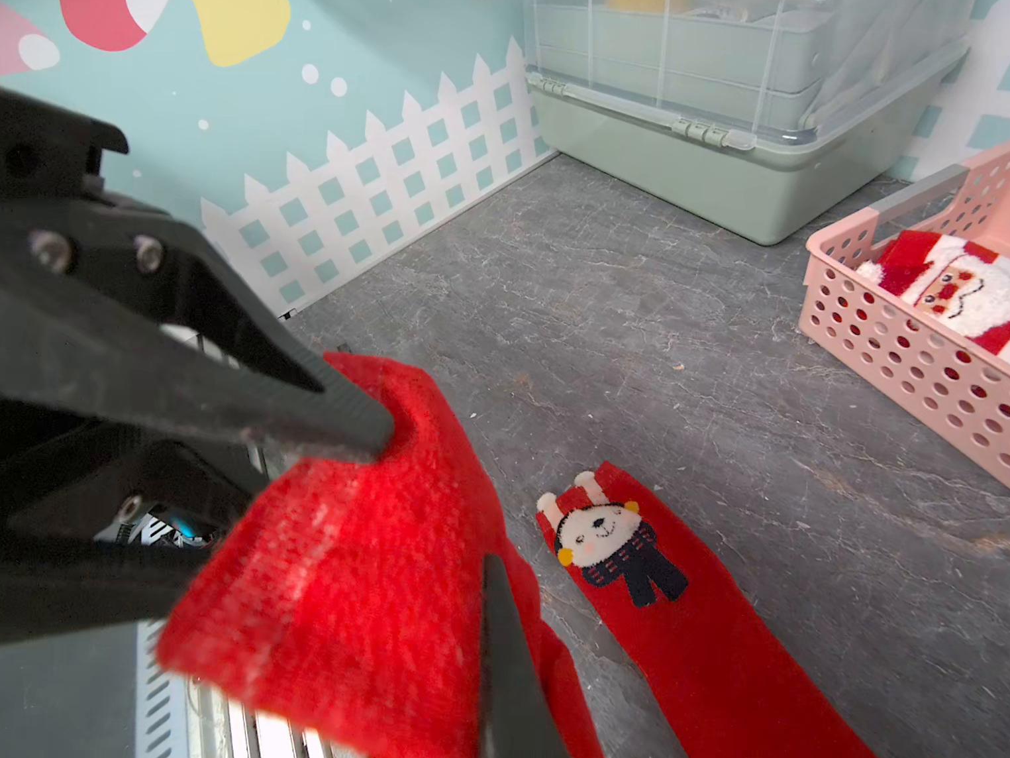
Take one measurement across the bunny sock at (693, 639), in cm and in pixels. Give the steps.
Actual size ≈ 7.8 cm
Endpoints: (645, 678), (746, 598)
Apparent size = sqrt((746 - 645)^2 + (678 - 598)^2) = 129 px
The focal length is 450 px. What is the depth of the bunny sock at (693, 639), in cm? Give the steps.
Distance from the camera = focal length * actual size / apparent size = 450 * 7.8 / 129 = 27.2 cm
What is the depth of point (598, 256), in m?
0.53
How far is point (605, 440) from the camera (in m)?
0.38
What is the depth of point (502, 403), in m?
0.43
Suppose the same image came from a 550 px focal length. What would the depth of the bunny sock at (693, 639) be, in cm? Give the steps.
Distance from the camera = focal length * actual size / apparent size = 550 * 7.8 / 129 = 33.3 cm
